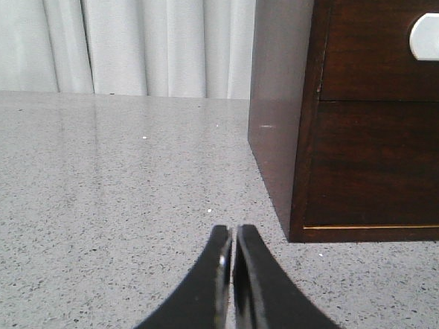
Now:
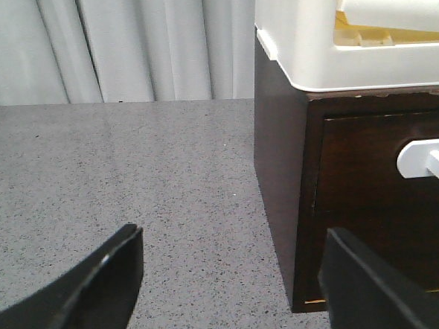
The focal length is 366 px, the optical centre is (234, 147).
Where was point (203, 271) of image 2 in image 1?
[189, 208]
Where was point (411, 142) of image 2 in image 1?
[425, 15]
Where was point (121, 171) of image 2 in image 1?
[106, 137]
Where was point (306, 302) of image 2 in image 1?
[305, 227]
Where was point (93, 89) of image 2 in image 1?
[85, 79]
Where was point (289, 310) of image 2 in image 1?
[284, 240]
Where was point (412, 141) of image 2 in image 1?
[426, 14]
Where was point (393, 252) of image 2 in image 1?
[403, 164]
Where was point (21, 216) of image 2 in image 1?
out of view
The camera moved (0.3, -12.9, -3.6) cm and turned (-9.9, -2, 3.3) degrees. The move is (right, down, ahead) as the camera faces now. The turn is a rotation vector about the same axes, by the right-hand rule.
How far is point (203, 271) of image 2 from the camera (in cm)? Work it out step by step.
Same point in image 1: (189, 208)
Lens distortion: small
Without the rotation = (189, 208) rotated by (9.9, 2, -3.3) degrees = (204, 146)
Disparity in y = 146 - 271 = -125 px
Pixels from centre = 146 - 147 = -1 px
Depth = (focal length * move down - pixels from centre * move ahead) / disparity = (366 * (-12.9) - (-1) * (-3.6)) / (-125) = (-4721.4 - 3.6) / (-125) = -4725 / (-125) = 37.8 cm
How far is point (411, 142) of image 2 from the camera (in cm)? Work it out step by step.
Same point in image 1: (425, 15)
Lens distortion: small
Without the rotation = (425, 15) rotated by (9.9, 2, -3.3) degrees = (448, -78)
Disparity in y = -78 - 142 = -220 px
Pixels from centre = -78 - 147 = -225 px
Depth = (focal length * move down - pixels from centre * move ahead) / disparity = (366 * (-12.9) - (-225) * (-3.6)) / (-220) = (-4721.4 - 810) / (-220) = -5531.4 / (-220) = 25.1 cm
